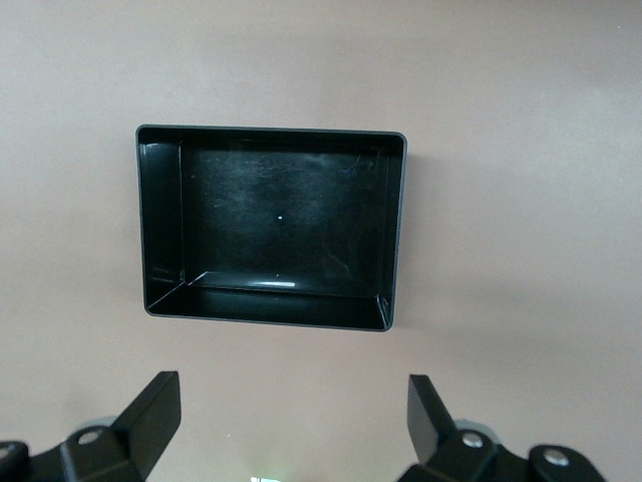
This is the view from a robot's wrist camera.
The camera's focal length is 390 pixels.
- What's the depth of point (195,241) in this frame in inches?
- 22.9 in
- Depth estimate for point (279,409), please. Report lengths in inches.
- 24.4 in
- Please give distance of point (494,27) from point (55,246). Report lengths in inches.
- 27.9 in
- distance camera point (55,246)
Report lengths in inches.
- 23.6 in
